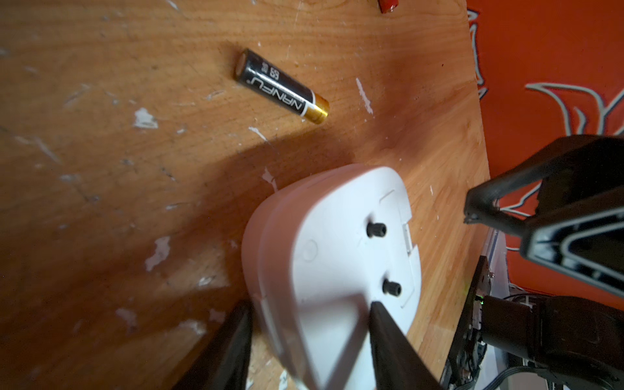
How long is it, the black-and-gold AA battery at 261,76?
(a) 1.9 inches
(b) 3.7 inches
(a)
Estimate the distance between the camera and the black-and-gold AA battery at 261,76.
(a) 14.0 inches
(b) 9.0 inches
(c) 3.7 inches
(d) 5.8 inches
(c)
